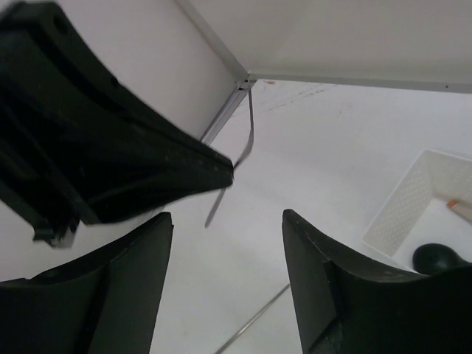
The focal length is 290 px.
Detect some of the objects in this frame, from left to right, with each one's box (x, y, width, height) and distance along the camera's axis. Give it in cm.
1. white plastic bin: [363, 150, 109, 120], 34.6 cm
2. black spoon: [413, 243, 57, 32], 31.0 cm

